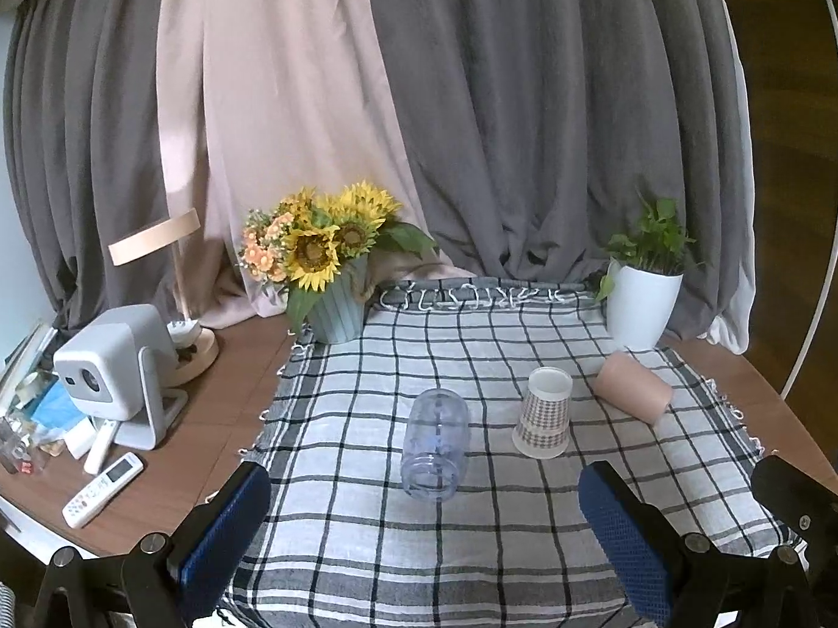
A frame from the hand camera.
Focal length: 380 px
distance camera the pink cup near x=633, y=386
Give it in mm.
442 mm
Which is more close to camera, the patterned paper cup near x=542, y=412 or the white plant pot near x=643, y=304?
the patterned paper cup
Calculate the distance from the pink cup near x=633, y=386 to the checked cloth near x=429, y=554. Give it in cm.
33.2 cm
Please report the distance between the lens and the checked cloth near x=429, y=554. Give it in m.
0.328 m
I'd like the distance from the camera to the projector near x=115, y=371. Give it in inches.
14.4 in
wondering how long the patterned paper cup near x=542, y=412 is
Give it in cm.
10.8 cm
